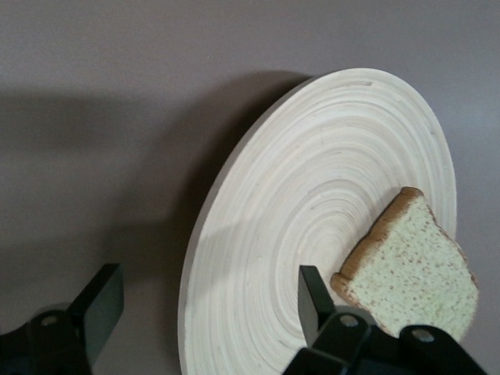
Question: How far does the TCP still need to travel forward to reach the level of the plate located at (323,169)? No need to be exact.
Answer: The plate located at (323,169): 5 inches.

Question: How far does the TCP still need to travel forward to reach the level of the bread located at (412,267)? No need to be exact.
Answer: About 6 inches.

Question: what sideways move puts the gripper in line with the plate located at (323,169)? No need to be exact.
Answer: Estimate: 3 inches right.

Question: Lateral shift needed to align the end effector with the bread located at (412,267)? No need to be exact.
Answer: My estimate is 7 inches right.

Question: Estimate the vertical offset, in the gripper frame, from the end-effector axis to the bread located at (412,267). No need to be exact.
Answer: The gripper should go 2 inches down.

